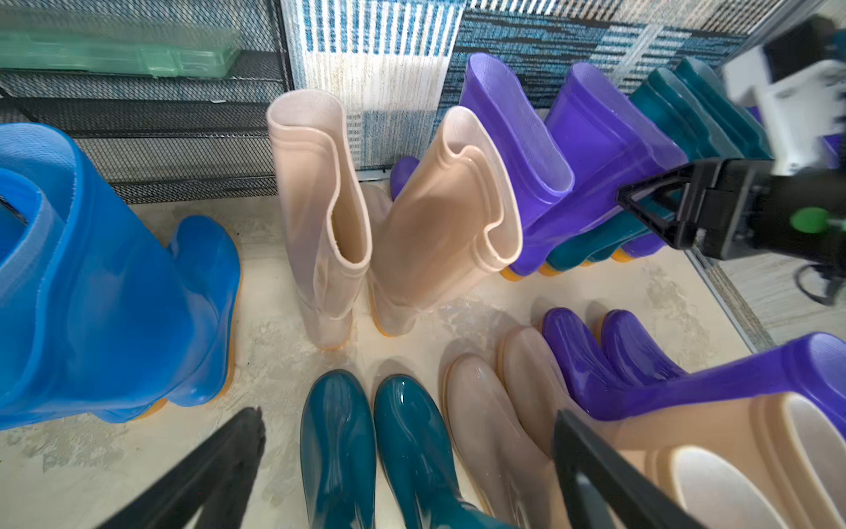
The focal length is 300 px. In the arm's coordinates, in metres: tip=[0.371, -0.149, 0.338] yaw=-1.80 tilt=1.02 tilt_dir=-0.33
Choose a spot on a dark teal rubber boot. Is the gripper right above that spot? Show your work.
Dark teal rubber boot: at (336, 428)
Going straight down, the gripper lands at: (367, 441)
Offset right in the image ≈ -0.035 m
Offset up in the image ≈ 0.011 m
Image right, in the arm's axes = (cos(yaw), sin(yaw)) = (cos(-1.80), sin(-1.80)) = (-0.227, -0.974)
Image up, in the arm's axes = (-sin(yaw), cos(yaw)) = (0.974, -0.227)
Move = offset right × image right + offset up × image up = -0.035 × (-0.227, -0.974) + 0.011 × (0.974, -0.227) = (0.019, 0.032) m
Target = tip + move = (0.371, -0.149) + (0.019, 0.032) = (0.390, -0.117) m
Length of the move = √(0.019² + 0.032²) = 0.037 m
Lined up (within 0.02 m)? 0.037 ≥ 0.02, so no
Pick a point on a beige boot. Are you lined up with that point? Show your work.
Beige boot: at (321, 180)
Going straight down, the gripper lands at: (367, 441)
Offset right in the image ≈ -0.058 m
Offset up in the image ≈ 0.164 m
Image right, in the arm's axes = (cos(yaw), sin(yaw)) = (cos(-1.80), sin(-1.80)) = (-0.227, -0.974)
Image up, in the arm's axes = (-sin(yaw), cos(yaw)) = (0.974, -0.227)
Move = offset right × image right + offset up × image up = -0.058 × (-0.227, -0.974) + 0.164 × (0.974, -0.227) = (0.173, 0.019) m
Target = tip + move = (0.371, -0.149) + (0.173, 0.019) = (0.544, -0.130) m
Length of the move = √(0.173² + 0.019²) = 0.174 m
Lined up (within 0.02 m)? 0.174 ≥ 0.02, so no
